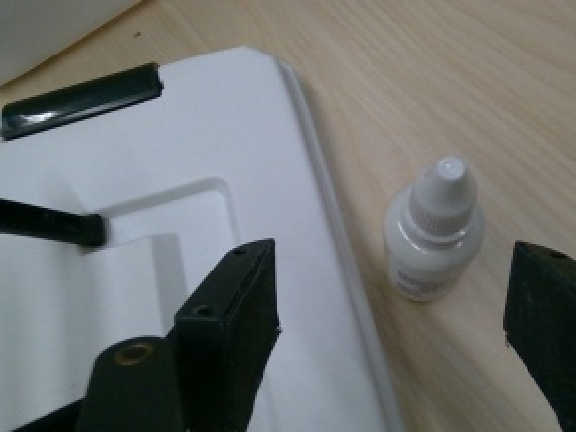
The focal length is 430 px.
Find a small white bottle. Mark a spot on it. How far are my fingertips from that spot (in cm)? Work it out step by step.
Where the fingertips would meet: at (383, 270), depth ~ 11.2 cm
Small white bottle: at (432, 228), depth ~ 11.6 cm
Ahead = object depth - fingertip depth = 11.6 - 11.2 = 0.4 cm
Right of the fingertips ~ 1.3 cm
Down from the fingertips ~ -1.1 cm
Total distance = sqrt(ahead**2 + right**2 + down**2) = sqrt(0.4**2 + 1.3**2 + (-1.1)**2) = 1.7 cm
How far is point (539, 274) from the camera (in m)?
0.09
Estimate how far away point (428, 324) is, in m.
0.17
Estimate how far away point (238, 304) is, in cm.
7.4
